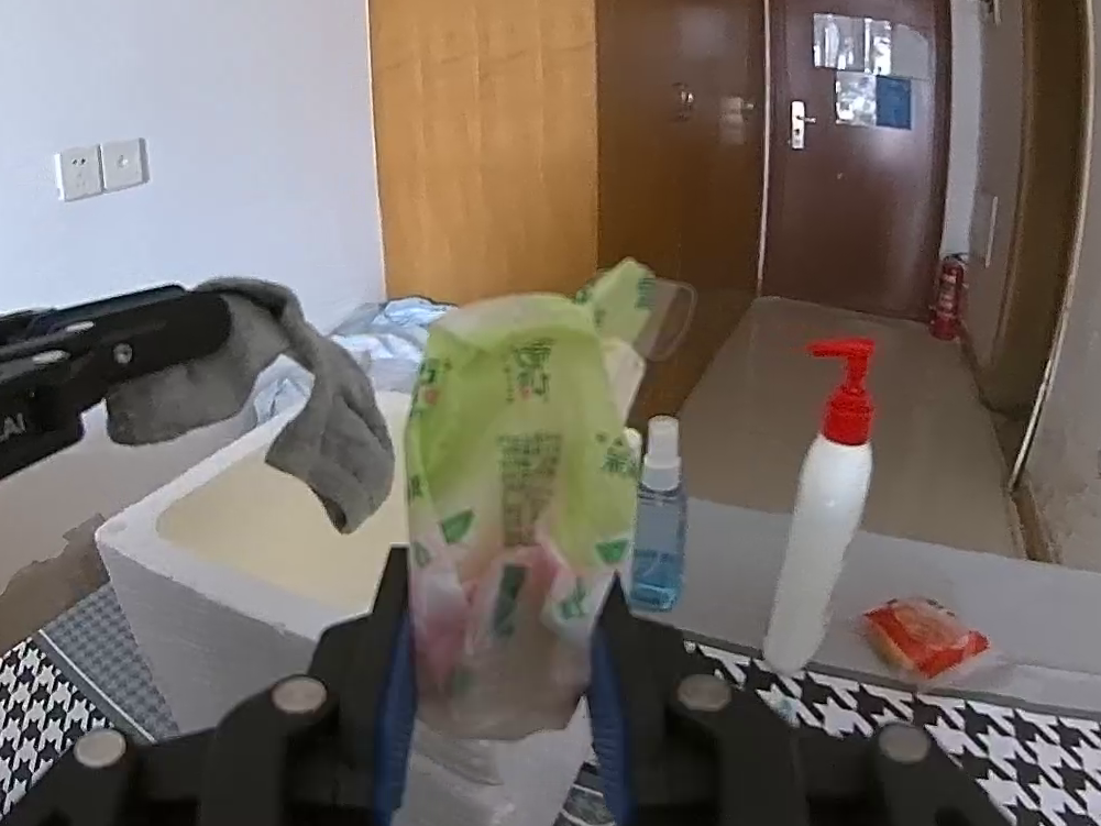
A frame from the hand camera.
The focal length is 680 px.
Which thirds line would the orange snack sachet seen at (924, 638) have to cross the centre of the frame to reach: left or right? Left.
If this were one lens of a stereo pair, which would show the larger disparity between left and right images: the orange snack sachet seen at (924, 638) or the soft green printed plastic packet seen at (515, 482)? The soft green printed plastic packet.
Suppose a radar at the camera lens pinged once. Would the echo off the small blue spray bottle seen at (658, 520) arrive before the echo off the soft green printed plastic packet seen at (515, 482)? No.
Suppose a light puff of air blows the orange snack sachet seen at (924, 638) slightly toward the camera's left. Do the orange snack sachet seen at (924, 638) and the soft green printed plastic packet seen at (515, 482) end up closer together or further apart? Closer together.
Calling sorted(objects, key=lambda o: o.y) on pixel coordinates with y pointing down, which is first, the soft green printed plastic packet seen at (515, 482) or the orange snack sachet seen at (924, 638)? The soft green printed plastic packet.
